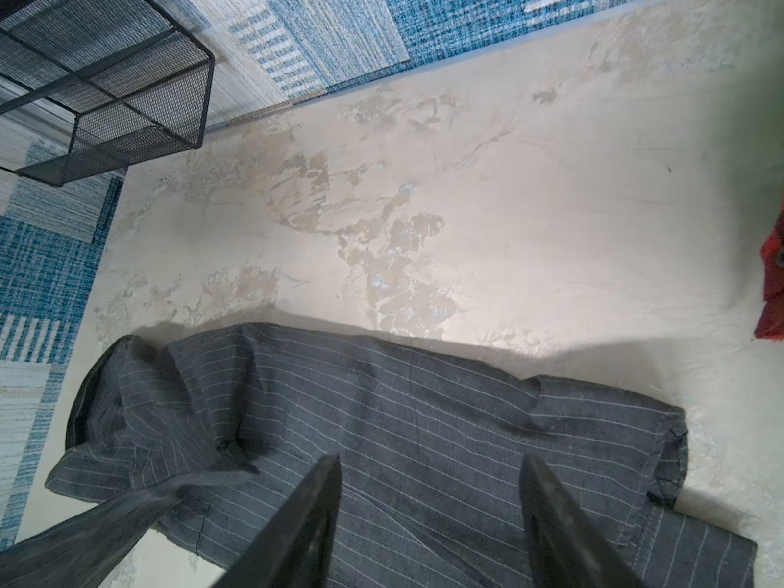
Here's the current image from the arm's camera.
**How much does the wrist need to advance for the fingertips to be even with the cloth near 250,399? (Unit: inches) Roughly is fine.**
around 7 inches

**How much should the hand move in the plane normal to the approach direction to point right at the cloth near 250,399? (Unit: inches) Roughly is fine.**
left 7 inches, down 6 inches

